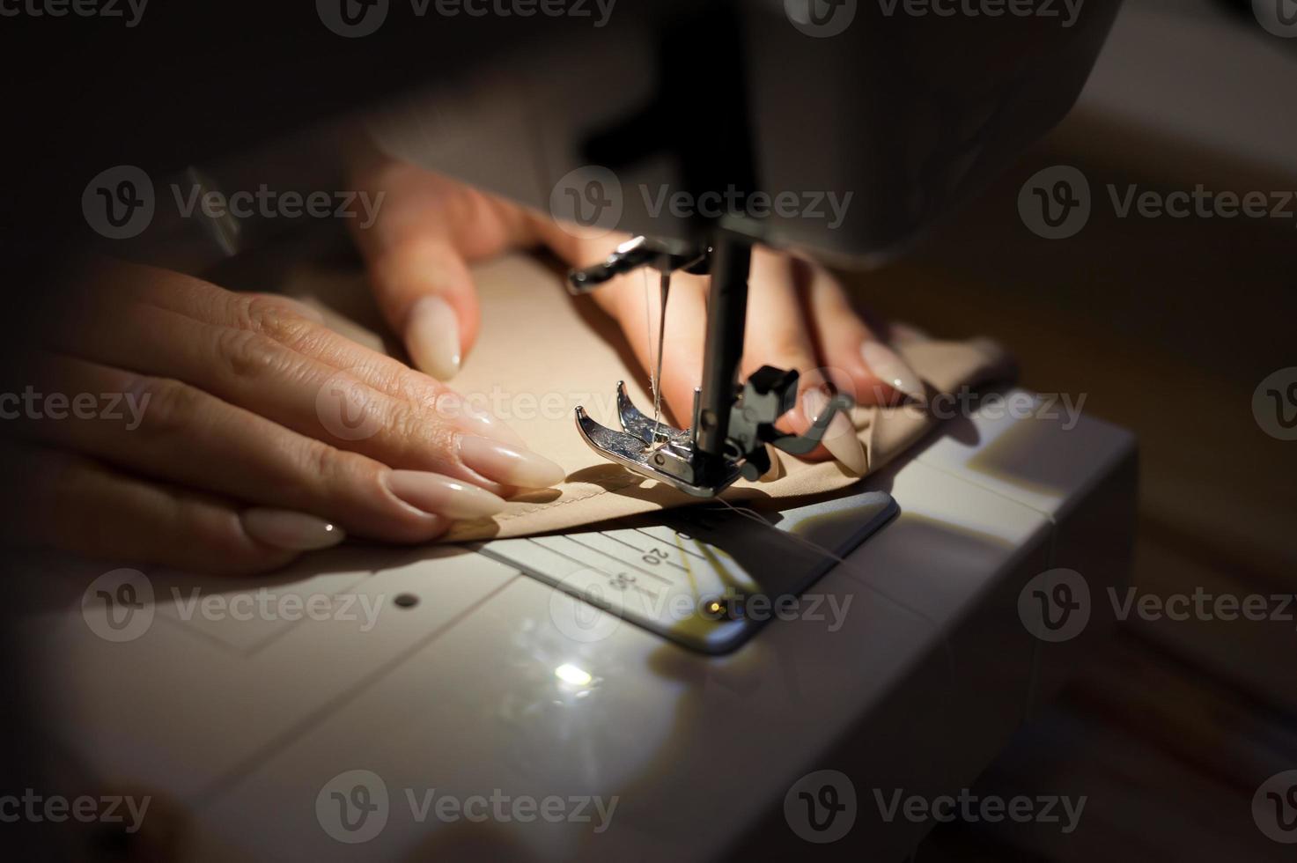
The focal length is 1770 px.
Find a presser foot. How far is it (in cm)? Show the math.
Pixel: (685, 452)
Endpoints: (597, 452), (851, 405)
Size in pixels = sqrt((851 - 597)^2 + (452 - 405)^2) = 258 px
Real size: about 3.6 cm
Depth = focal length * real size / size in pixels = 1770 * 3.6 / 258 = 24.7 cm
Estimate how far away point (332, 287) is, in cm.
29.8
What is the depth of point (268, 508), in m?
0.242
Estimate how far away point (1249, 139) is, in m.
0.368
